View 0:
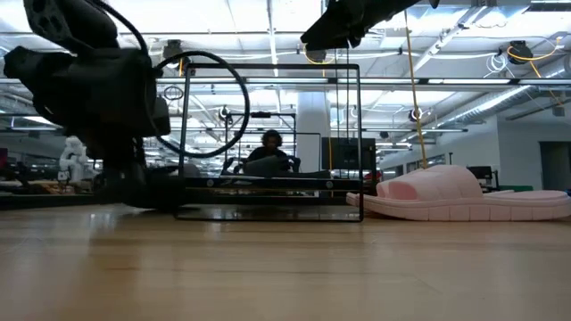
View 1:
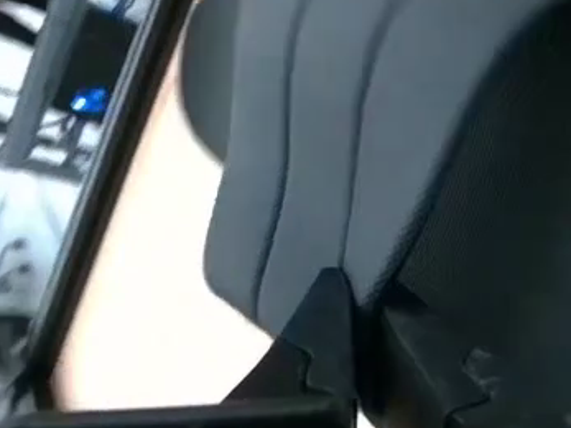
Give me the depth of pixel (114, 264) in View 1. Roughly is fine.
13 inches.
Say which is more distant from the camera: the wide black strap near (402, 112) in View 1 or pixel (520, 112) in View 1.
Pixel (520, 112) in View 1.
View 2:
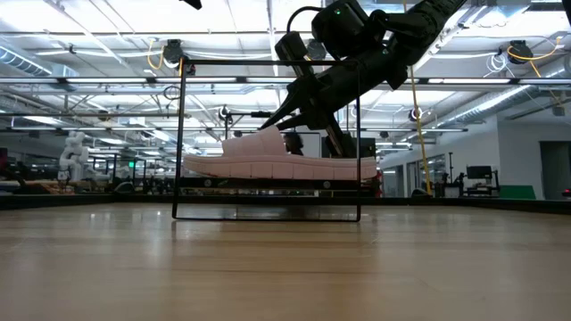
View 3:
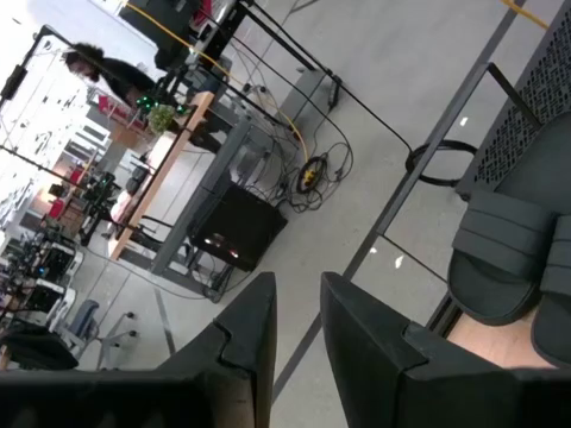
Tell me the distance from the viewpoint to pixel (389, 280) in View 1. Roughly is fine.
4 inches.
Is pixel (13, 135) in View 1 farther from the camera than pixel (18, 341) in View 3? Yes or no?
No.
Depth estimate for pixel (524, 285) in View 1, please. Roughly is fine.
5 inches.
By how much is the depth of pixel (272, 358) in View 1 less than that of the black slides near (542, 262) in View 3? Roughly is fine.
12 inches.
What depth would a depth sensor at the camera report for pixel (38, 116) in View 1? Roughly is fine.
96 inches.
